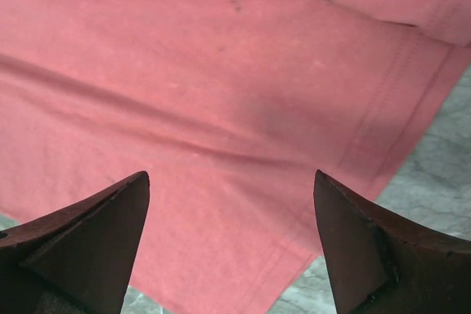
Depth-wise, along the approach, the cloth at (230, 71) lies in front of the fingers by 0.07 m.
